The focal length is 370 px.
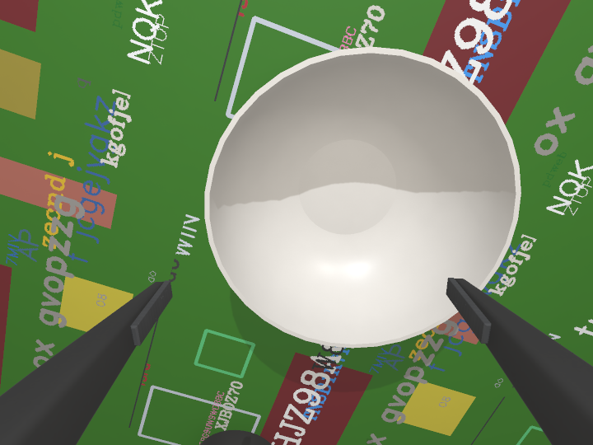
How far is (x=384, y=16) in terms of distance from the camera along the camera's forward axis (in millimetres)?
254

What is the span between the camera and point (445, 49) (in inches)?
10.25

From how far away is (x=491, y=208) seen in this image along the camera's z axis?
0.798 ft

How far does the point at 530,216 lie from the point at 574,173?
4.4 cm

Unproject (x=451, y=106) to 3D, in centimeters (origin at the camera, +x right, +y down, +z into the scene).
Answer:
(9.6, -7.1, 23.0)

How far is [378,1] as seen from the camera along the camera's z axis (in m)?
0.251

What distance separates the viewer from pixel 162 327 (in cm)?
34.2

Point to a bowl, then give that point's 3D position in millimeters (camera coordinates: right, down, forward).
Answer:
(361, 196), at (51, -20, 293)

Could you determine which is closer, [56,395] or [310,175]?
[56,395]

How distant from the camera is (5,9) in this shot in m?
0.256

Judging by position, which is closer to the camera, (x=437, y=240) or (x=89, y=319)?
(x=437, y=240)

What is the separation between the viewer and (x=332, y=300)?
11.32 inches

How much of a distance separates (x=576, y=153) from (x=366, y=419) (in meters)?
0.302

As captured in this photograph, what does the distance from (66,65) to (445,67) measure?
25.5 centimetres

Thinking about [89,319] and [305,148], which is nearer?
[305,148]

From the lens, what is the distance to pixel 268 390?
14.37 inches

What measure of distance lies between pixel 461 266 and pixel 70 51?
31.4 cm

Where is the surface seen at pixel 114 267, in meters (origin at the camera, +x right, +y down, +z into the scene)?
(-0.157, 0.039, 0.322)
